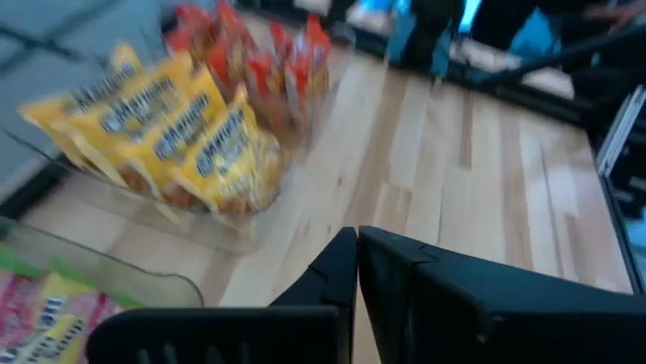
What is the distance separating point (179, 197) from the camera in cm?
33.5

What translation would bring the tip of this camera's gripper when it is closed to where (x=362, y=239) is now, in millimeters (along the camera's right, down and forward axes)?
(1, -3, -14)

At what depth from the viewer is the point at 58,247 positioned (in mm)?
335

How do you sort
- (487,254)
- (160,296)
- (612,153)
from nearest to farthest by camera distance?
(160,296), (487,254), (612,153)

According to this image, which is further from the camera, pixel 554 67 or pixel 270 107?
pixel 554 67

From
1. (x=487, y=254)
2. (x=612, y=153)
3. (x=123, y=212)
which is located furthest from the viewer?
(x=612, y=153)

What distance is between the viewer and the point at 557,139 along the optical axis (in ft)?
2.017

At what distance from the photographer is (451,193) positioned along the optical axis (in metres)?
0.483

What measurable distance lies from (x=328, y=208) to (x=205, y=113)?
0.188 m

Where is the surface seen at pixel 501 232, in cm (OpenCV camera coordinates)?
(24.5, 6.5, 45.5)

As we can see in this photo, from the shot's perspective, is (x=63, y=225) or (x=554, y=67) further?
(x=554, y=67)

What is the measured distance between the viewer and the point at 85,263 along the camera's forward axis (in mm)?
331

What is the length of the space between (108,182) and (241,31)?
25.9 centimetres

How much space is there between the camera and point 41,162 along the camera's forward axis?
1.221 ft

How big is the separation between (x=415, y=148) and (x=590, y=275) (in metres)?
0.295

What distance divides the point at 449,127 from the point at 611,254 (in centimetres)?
29.9

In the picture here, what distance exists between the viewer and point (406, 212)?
1.464 ft

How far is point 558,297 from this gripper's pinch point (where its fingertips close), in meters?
0.070

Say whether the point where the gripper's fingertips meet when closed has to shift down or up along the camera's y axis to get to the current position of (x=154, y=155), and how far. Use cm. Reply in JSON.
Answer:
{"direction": "up", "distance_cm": 4.7}

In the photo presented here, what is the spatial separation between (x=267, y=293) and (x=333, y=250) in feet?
0.946

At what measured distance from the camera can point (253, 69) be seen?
15.97 inches

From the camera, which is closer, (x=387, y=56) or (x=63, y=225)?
(x=63, y=225)

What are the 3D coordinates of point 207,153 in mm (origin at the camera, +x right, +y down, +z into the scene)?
(-118, -32, 326)

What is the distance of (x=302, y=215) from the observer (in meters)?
0.415

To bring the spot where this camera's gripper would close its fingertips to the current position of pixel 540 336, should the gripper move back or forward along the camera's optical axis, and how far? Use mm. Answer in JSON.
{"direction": "back", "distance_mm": 75}

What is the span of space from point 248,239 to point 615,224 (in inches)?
21.99

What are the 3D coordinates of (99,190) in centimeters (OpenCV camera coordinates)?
(-26.7, 0.6, 38.2)
